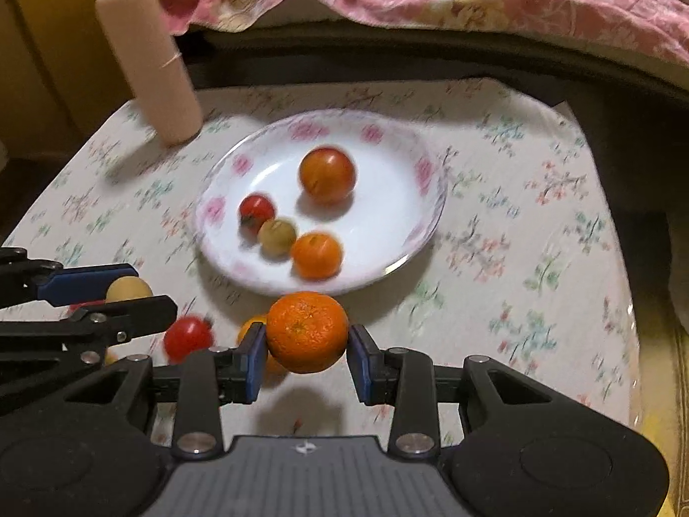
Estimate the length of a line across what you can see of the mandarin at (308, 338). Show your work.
Real size ≈ 3.2 cm
Edges: (300, 291), (315, 373)
Apparent size = √((315 - 300)² + (373 - 291)²) = 83 px
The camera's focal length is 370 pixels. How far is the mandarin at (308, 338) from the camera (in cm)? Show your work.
Depth = focal length · real size / apparent size = 370 · 3.2 / 83 = 14.3 cm
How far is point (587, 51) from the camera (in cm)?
25.9
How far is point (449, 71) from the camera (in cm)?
32.6
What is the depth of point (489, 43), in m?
0.297
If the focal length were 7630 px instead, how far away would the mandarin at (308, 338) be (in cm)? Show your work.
Depth = focal length · real size / apparent size = 7630 · 3.2 / 83 = 294.2 cm
